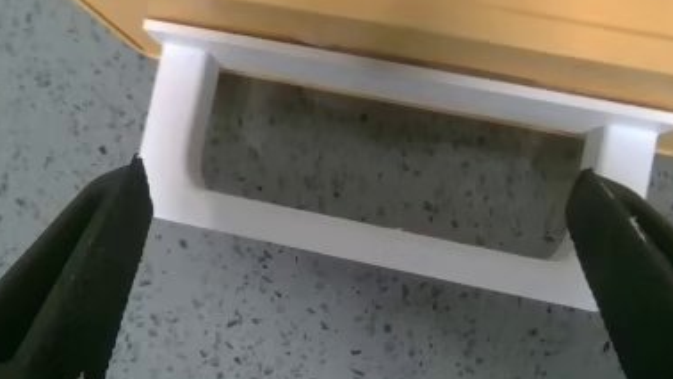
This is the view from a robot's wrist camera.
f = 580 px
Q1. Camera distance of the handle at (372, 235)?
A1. 0.168 meters

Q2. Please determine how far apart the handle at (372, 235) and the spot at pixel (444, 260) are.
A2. 0.021 meters

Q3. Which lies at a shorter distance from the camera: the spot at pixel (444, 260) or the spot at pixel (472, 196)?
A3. the spot at pixel (444, 260)

